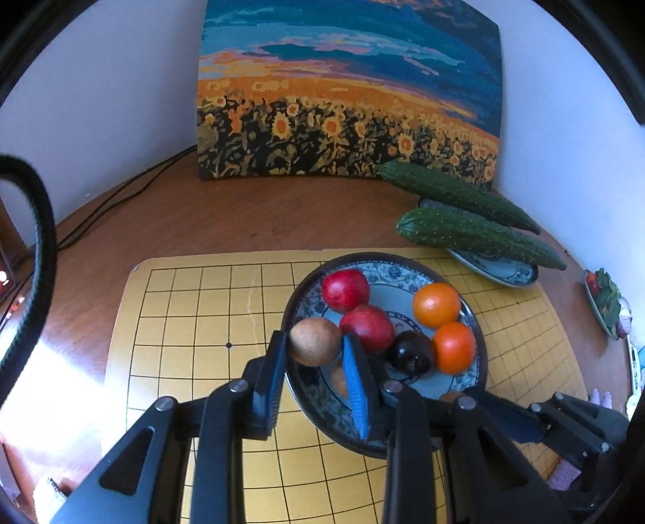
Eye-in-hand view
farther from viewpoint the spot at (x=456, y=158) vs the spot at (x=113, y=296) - the spot at (x=456, y=158)
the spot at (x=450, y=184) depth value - 0.244m
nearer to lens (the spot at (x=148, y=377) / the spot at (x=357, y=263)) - the spot at (x=148, y=377)
